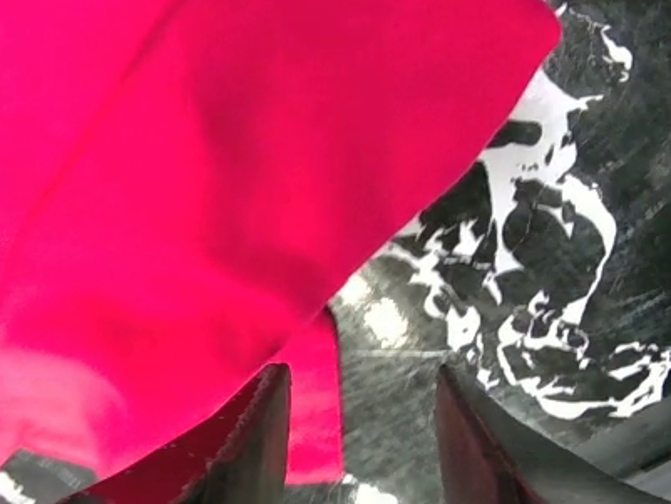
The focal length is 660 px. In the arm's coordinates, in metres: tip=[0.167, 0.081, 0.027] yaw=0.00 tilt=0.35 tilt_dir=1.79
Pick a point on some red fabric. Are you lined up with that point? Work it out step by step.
Red fabric: pixel (133, 121)
Going straight down, the gripper lands at: (367, 334)
Error right in the image ≈ -0.046 m
Error up in the image ≈ 0.057 m
Image right, in the arm's axes = (cos(yaw), sin(yaw)) = (cos(0.00), sin(0.00)) = (1.000, 0.000)
Image up, in the arm's axes = (-sin(yaw), cos(yaw)) = (0.000, 1.000)
Move = error right × image right + error up × image up = -0.046 × (1.000, 0.000) + 0.057 × (0.000, 1.000) = (-0.046, 0.057) m
Goal = tip + move = (0.167, 0.081) + (-0.046, 0.057) = (0.121, 0.138) m
Distance to move = √((-0.046)² + 0.057²) = 0.073 m
Lined up (within 0.02 m)? 0.073 ≥ 0.02, so no
